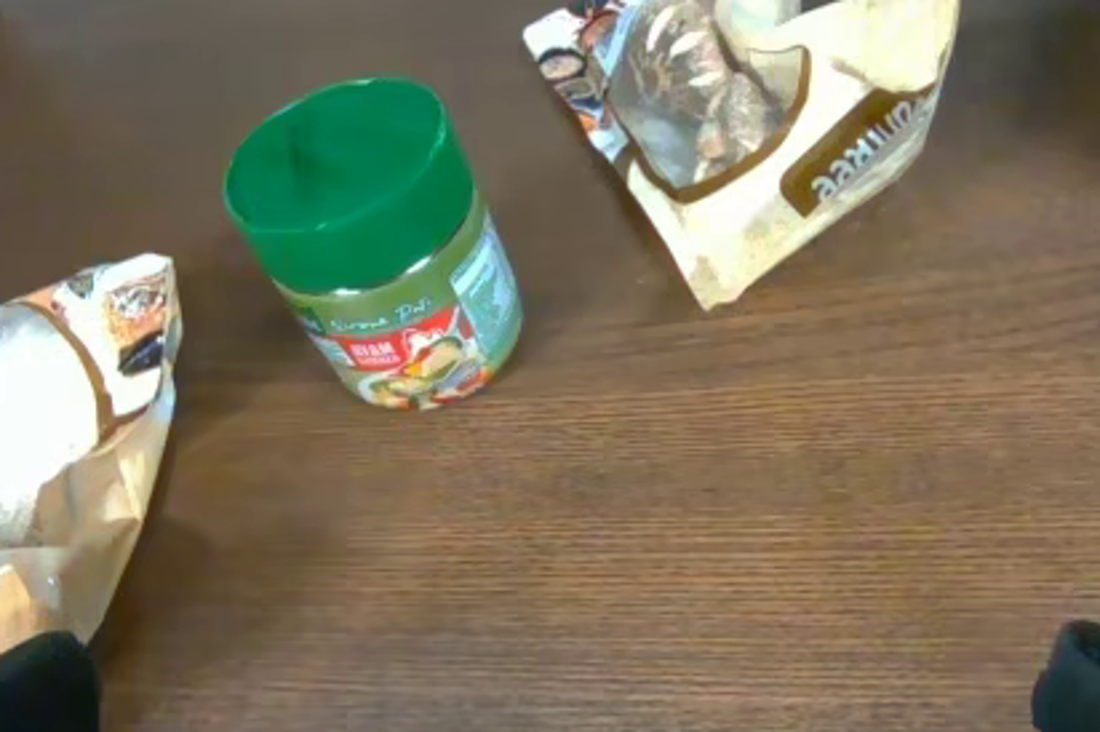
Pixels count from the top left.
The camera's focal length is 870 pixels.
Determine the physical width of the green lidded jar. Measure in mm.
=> 61 mm.
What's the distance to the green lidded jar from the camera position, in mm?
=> 226 mm.
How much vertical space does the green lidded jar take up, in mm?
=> 86 mm.
